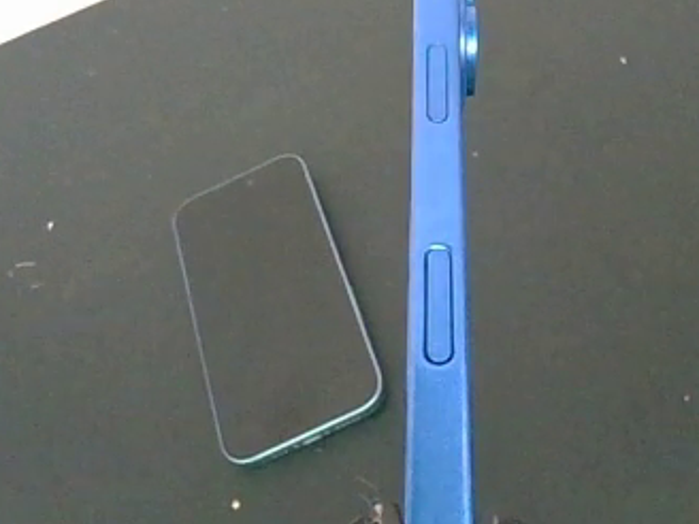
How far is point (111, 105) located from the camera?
505 mm

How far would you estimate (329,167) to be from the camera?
41.8cm

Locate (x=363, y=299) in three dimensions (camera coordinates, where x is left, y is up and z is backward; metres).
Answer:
(-0.007, -0.016, -0.365)

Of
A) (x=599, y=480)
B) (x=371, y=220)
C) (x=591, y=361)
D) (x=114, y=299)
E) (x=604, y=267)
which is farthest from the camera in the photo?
(x=114, y=299)

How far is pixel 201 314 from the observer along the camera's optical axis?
1.254 feet

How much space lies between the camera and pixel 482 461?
0.306 meters

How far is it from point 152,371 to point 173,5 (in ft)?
0.875

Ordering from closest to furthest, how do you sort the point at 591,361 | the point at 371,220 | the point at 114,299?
the point at 591,361 < the point at 371,220 < the point at 114,299

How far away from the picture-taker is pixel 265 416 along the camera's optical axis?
13.46 inches

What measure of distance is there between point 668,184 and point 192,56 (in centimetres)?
29.2

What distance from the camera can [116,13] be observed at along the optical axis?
0.558 m

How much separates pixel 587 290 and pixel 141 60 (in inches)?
12.55

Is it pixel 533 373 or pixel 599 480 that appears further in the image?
pixel 533 373

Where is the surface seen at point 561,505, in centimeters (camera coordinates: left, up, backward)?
(-7.5, -8.6, -28.7)

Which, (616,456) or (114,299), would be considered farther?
(114,299)

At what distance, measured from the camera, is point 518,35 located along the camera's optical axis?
16.72 inches

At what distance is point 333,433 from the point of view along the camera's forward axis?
33.4 cm

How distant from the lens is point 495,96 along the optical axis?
406 mm

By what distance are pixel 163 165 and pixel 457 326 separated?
38.4 centimetres

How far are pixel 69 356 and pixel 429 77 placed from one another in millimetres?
322

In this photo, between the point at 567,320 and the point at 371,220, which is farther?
the point at 371,220

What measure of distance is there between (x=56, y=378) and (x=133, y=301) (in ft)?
0.159

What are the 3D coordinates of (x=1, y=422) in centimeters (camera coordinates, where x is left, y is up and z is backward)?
(15.8, -7.3, -39.6)
